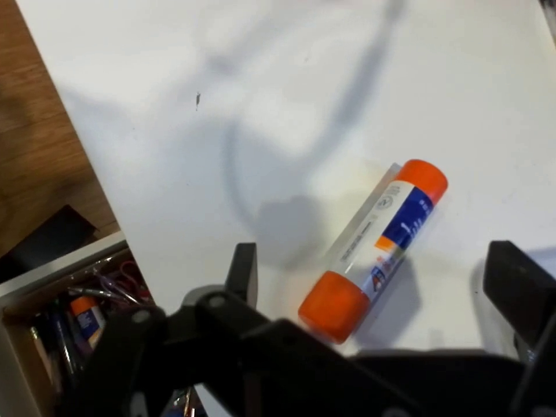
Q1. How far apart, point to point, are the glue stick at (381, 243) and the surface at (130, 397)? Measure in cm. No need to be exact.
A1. about 15 cm

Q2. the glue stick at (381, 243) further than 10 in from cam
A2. no

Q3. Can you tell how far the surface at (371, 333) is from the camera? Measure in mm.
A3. about 225 mm

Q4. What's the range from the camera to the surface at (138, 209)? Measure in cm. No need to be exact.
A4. about 22 cm

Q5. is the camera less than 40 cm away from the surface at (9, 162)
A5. no

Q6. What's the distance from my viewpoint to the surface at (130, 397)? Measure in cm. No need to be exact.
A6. about 8 cm

